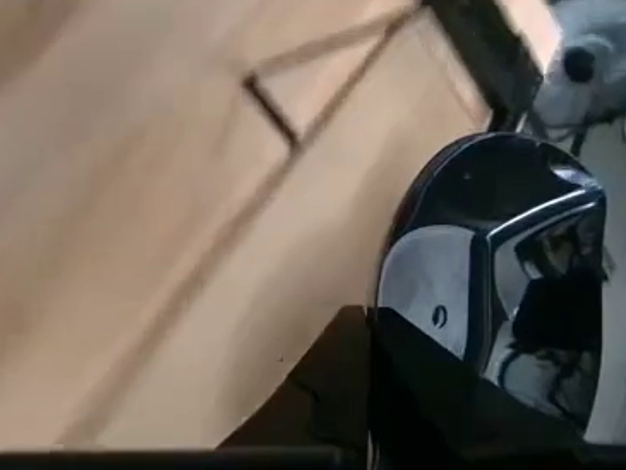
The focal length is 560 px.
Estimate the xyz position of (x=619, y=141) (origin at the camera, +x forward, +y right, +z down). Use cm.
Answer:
(266.5, 149.5, -45.5)

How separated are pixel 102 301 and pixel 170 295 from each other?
0.042 metres

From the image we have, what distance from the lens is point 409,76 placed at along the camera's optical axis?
0.270 metres

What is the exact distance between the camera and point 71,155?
1.024 feet

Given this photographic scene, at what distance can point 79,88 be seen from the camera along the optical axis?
12.42 inches

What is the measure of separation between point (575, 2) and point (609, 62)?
0.767 ft

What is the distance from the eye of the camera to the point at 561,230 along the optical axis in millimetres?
139

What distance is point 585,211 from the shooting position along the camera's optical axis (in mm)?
141

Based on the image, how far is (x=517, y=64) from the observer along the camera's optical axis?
57.2 cm

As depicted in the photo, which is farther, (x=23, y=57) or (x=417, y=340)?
(x=23, y=57)

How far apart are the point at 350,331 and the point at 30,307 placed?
0.851ft

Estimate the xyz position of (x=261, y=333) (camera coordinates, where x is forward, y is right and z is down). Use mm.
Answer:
(212, -20, 38)

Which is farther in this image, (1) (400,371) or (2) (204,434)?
(2) (204,434)

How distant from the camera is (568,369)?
136mm

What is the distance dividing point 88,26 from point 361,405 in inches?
12.54

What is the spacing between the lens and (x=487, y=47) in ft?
1.788

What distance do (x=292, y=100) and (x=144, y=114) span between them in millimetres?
116

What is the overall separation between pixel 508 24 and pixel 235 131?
347 mm

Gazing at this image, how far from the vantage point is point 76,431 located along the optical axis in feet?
1.016

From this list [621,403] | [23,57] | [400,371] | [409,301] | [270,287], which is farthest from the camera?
[621,403]

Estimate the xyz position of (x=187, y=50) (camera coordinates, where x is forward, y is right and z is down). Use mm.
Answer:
(358, -81, -119)

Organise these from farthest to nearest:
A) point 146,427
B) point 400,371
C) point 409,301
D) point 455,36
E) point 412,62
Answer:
point 455,36, point 412,62, point 146,427, point 409,301, point 400,371

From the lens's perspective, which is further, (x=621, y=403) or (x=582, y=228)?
(x=621, y=403)
